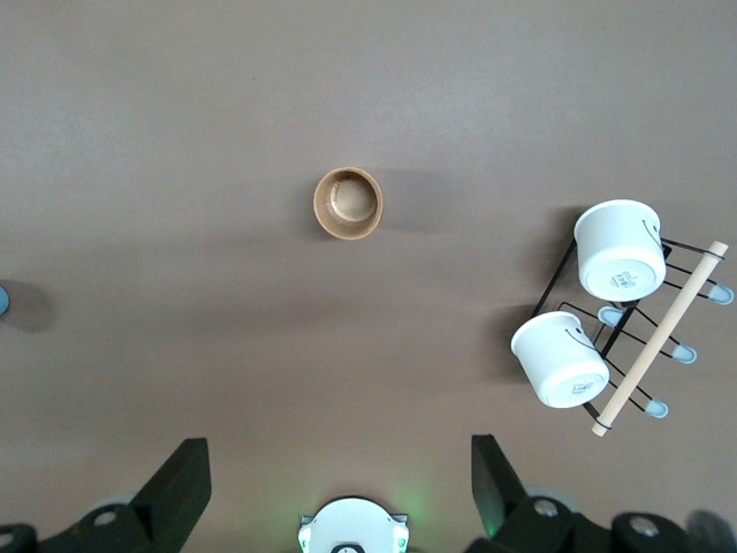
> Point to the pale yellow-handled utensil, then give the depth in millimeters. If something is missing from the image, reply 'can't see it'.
can't see it
> Point to the brown wooden cup, then give the depth in millimeters. If something is missing from the image, reply 'can't see it'.
(348,204), 610 mm
